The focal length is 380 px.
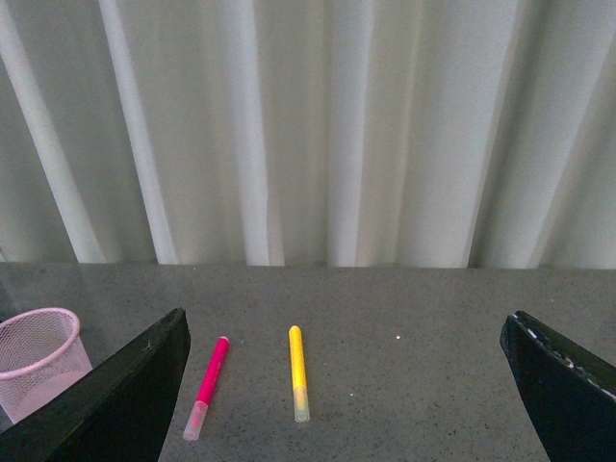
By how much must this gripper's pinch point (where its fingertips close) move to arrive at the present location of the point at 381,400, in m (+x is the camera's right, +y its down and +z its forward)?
(0.072, 0.157, 0.314)

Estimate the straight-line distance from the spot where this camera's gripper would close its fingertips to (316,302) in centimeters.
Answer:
47.0

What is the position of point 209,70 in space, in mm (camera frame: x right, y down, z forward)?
(-138, -230, 531)

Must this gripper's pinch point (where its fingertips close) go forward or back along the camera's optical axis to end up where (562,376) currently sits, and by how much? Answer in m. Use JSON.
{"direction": "back", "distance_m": 0.023}

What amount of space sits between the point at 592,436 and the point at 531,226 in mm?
612

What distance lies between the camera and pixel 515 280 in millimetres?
609

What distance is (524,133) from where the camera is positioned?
552 millimetres

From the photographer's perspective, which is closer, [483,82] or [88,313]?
[483,82]

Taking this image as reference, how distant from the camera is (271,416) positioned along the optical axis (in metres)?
0.40

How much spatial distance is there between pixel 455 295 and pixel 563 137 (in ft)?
0.87

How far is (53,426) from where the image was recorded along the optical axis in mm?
61

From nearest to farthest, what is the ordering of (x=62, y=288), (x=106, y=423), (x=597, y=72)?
1. (x=106, y=423)
2. (x=597, y=72)
3. (x=62, y=288)

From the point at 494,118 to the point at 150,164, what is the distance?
484 mm

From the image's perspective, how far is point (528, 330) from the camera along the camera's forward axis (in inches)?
3.47

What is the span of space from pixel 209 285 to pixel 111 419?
0.55m

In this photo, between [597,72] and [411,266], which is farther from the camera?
[411,266]

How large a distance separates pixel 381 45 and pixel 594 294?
0.48 metres

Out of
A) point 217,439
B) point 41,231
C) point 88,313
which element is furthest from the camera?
point 41,231

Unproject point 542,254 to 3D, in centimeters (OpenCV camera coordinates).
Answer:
(40.4, 3.3, 65.6)

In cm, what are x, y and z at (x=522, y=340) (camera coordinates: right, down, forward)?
(5.1, 2.5, 9.1)

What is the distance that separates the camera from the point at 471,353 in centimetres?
47.2

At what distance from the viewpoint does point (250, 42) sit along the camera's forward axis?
18.48 inches

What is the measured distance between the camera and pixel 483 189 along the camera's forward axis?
23.47 inches

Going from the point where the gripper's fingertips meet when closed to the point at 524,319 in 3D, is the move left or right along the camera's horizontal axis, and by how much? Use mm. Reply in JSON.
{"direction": "right", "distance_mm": 44}

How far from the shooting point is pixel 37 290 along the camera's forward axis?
0.59m

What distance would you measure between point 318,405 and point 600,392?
37.6 centimetres
